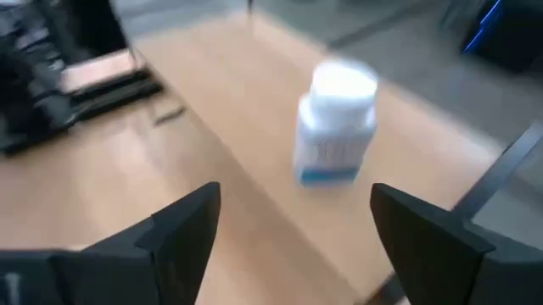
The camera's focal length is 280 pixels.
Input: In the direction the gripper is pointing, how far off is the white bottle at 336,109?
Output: Still 70 mm.
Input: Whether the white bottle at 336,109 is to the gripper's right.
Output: Yes.
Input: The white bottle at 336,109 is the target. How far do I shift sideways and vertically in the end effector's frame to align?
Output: Move the gripper 29 mm right and 22 mm up.
